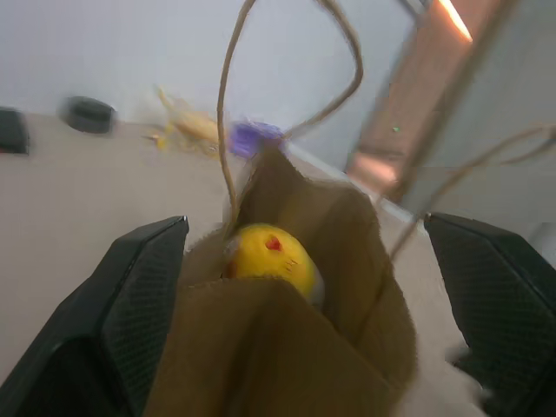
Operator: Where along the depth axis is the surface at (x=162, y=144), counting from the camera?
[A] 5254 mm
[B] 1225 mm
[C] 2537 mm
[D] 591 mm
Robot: D
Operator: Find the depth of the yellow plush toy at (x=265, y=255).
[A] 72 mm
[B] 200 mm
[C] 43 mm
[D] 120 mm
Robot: B
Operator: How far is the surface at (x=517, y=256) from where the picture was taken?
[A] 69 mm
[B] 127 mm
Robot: A
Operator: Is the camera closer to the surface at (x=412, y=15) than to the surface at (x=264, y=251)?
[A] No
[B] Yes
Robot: A
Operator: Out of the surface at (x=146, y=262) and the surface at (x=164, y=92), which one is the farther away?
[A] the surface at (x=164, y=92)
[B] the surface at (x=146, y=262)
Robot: A
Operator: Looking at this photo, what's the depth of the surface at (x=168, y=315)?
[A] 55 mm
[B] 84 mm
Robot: B
